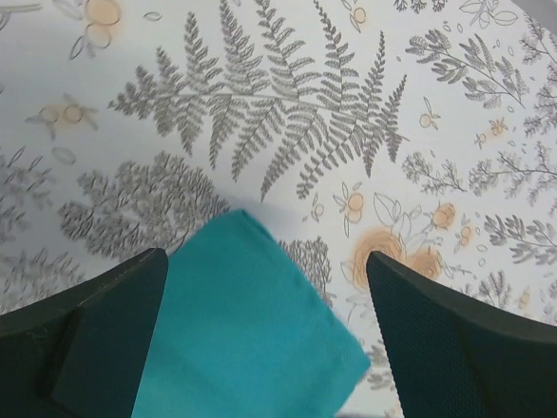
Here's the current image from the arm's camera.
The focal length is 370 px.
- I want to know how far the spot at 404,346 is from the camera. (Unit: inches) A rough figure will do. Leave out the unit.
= 4
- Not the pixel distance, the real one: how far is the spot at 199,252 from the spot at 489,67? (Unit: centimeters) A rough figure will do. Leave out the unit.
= 21
